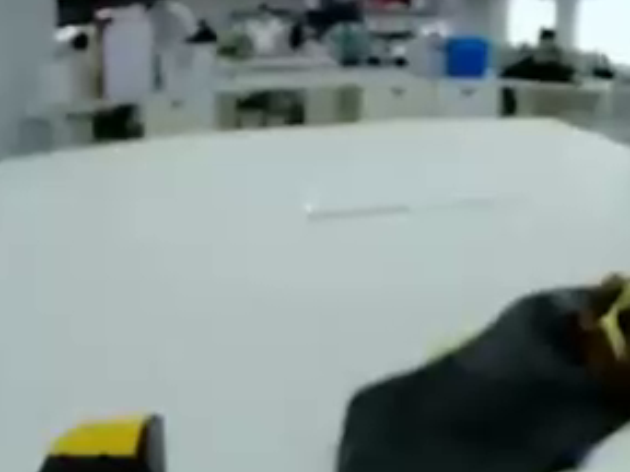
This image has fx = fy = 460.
Is distance camera to the surface at column 484, row 14 smaller than 300cm? Yes or no?
Answer:
no
I'm wondering how far the surface at column 552, row 352 is from the surface at column 136, row 25. [cm]
Answer:
243.5
Please give distance of the surface at column 438, row 14 from the surface at column 320, row 444. [cm]
Answer:
632.8
Report the depth value at the surface at column 438, row 14. [cm]
Answer:
554.3
Which is further into the scene, the surface at column 320, row 444 or the surface at column 510, row 184?
Answer:
surface at column 510, row 184
How far is the surface at column 502, row 226 from me, looking through this camera? [cm]
Answer:
50.5
